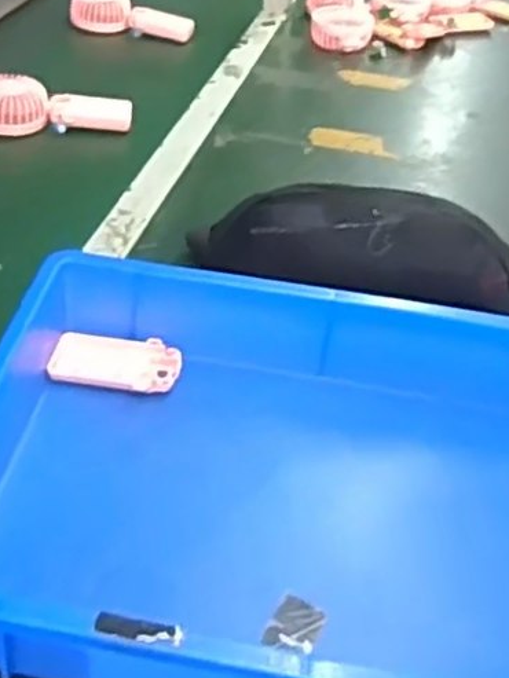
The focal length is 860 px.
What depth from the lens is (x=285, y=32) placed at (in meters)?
1.251

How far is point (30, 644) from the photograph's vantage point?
0.475m

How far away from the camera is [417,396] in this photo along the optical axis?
2.199 ft

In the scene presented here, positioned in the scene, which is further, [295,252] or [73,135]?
[73,135]

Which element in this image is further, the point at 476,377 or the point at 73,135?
the point at 73,135

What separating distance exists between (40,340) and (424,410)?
0.294 m

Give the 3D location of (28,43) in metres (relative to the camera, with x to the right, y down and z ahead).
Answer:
(-0.317, -0.411, 1.139)

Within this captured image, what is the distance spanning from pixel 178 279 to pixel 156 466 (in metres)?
0.134

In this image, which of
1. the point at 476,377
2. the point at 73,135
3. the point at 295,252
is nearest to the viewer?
the point at 476,377

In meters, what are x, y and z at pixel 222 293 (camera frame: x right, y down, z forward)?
(-0.025, -0.036, 0.652)

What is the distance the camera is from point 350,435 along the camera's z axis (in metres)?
0.671

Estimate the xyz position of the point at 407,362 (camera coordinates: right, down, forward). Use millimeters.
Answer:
(115, 15, 665)

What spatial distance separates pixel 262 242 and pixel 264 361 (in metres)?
0.127

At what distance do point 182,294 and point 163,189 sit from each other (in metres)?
0.241

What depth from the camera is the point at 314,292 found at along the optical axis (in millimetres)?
631

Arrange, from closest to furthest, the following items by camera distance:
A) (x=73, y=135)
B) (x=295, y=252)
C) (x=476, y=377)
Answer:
(x=476, y=377)
(x=295, y=252)
(x=73, y=135)

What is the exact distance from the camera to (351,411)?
67.3cm

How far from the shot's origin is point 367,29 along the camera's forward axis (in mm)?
1153

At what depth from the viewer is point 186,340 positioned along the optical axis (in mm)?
660

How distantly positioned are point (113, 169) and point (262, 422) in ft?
1.427

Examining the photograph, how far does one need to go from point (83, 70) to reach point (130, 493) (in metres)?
0.699

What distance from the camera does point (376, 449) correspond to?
669 mm
